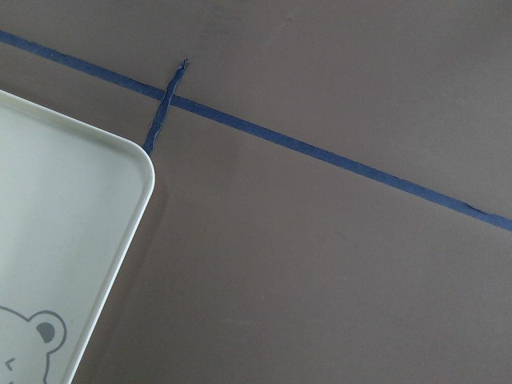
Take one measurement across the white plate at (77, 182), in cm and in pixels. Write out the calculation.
Actual size ≈ 20.3 cm
Edge pixels: (77, 121), (77, 365)
Size in the image = 365 - 121 = 244 px
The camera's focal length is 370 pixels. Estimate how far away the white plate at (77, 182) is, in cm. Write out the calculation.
Depth = focal length * actual size / size in the image = 370 * 20.3 / 244 = 30.8 cm
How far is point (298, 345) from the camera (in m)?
0.320
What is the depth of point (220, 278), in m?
0.321
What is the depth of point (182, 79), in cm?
33.5
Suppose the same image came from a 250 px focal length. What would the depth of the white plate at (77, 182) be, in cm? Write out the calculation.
Depth = focal length * actual size / size in the image = 250 * 20.3 / 244 = 20.8 cm
